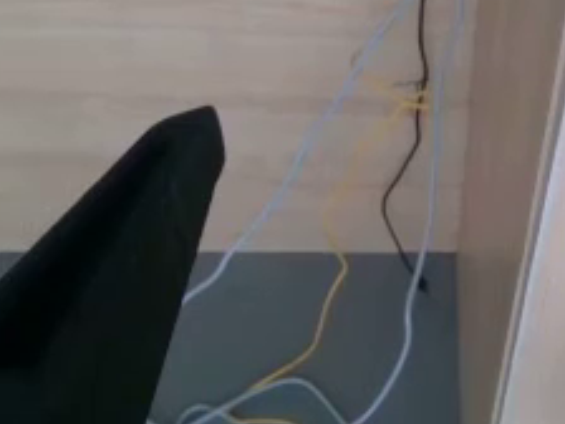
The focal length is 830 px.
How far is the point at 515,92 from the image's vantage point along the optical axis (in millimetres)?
544

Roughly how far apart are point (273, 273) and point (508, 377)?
2.387 ft

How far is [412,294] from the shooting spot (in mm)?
1258

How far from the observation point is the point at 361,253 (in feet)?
4.340

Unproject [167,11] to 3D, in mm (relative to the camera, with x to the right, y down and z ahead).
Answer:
(-129, -235, 1031)

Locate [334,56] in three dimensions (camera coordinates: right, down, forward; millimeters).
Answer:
(64, -190, 1042)

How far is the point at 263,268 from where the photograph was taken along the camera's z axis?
1331 millimetres

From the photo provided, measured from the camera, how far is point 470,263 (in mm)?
945

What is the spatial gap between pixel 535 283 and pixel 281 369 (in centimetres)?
75.1

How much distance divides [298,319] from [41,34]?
1.691ft

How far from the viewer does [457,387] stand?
3.857 feet

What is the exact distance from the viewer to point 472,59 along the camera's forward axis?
926mm

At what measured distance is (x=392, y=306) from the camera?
1258mm

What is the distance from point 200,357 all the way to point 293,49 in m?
0.473

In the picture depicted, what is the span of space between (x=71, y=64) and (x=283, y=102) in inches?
10.16

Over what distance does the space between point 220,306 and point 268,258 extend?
0.334 ft

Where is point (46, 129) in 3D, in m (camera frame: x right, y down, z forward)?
(-0.302, -0.110, 1.214)

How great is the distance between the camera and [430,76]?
103.4 cm
